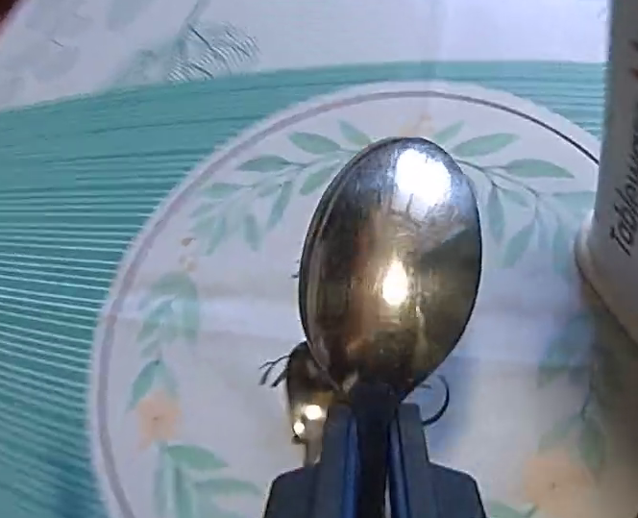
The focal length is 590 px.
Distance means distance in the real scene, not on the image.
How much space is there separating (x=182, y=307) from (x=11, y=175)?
15.5cm

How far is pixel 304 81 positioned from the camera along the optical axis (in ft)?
0.788

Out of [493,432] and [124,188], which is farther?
[124,188]

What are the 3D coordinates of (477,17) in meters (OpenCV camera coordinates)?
(0.065, -0.102, 0.228)

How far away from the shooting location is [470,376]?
16.1cm

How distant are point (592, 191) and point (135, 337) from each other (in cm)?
16.5

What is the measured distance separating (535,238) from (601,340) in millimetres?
39

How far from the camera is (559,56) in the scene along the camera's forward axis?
0.205 metres

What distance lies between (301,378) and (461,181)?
0.073m

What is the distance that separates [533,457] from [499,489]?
13 millimetres

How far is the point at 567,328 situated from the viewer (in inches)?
6.20

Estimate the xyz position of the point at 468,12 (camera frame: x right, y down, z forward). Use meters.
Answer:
(0.062, -0.106, 0.231)

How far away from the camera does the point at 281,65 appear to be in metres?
0.250

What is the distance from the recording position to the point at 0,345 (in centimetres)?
22.9

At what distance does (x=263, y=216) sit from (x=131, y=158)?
0.083m

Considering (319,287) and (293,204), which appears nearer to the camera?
(319,287)

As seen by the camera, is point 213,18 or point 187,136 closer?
point 187,136

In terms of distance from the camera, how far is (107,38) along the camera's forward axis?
31.6 cm

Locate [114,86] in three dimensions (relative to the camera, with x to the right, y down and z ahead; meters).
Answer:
(-0.108, -0.090, 0.287)

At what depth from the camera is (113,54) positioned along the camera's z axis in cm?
30.5

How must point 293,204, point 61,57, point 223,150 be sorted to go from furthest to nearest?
point 61,57 → point 223,150 → point 293,204

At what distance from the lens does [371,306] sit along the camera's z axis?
0.409 feet

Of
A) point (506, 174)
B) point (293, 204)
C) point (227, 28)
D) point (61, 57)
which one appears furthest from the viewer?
point (61, 57)
